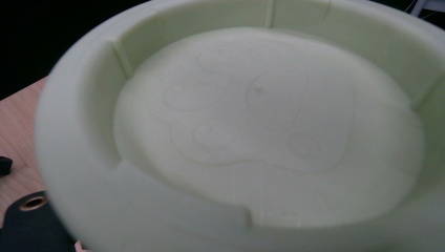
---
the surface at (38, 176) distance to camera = 0.268m.
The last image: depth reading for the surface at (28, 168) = 0.278m.
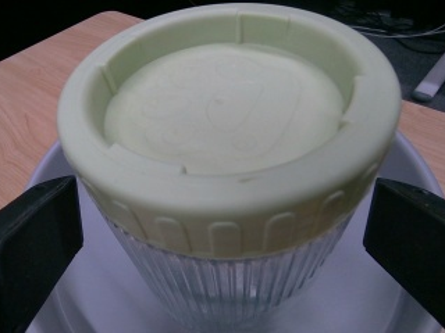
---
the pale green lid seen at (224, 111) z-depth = 0.077m.
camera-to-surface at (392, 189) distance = 0.085m.
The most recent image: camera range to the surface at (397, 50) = 1.446m.
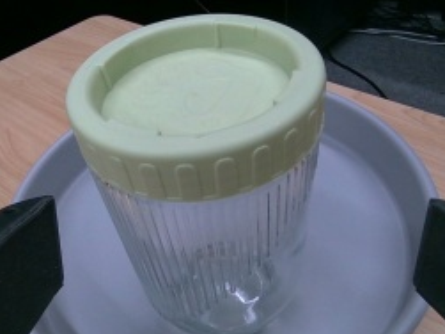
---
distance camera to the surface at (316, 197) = 0.260m.
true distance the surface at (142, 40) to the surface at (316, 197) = 0.165m.
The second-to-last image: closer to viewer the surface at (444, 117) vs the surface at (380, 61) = The surface at (380, 61).
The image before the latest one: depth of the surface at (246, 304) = 0.091m.
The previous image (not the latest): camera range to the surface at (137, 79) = 0.089m.
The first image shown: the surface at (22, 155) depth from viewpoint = 0.291m.
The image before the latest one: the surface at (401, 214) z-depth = 0.082m.
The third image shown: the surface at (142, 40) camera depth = 0.141m.
